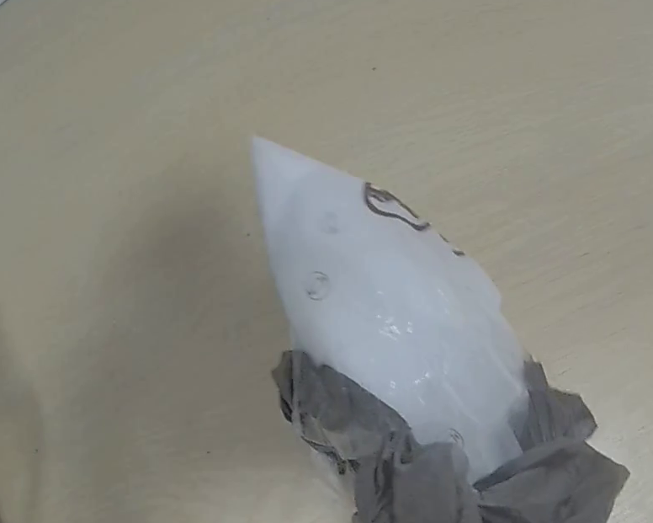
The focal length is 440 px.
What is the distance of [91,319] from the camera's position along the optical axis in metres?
0.245

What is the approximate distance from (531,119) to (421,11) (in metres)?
0.102

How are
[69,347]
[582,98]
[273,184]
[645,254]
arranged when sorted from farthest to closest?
1. [69,347]
2. [582,98]
3. [645,254]
4. [273,184]

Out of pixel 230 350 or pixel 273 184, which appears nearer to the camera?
pixel 273 184

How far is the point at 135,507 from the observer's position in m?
0.205

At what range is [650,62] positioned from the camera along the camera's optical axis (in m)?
0.216

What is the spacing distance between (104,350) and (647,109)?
0.332 m

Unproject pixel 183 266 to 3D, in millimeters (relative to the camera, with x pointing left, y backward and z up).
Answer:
(76, -238, -1)

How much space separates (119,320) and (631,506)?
280 millimetres

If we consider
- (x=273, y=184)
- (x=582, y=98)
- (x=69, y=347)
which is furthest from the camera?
(x=69, y=347)

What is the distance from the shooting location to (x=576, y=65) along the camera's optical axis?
0.224 meters

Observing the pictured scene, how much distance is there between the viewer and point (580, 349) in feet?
0.573

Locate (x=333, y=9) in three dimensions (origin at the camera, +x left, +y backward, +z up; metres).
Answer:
(0.003, -0.274, 0.160)

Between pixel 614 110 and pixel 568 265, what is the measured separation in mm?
102

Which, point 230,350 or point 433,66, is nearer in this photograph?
point 230,350

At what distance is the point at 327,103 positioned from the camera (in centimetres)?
24.9

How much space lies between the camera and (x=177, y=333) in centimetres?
22.7

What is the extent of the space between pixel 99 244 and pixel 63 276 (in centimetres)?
3.1

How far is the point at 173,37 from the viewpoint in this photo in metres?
0.299

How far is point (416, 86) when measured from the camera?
0.240 m

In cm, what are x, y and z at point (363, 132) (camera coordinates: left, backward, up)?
(-1.8, -23.7, 6.9)

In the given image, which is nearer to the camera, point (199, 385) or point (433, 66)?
point (199, 385)

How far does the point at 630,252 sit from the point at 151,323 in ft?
0.820
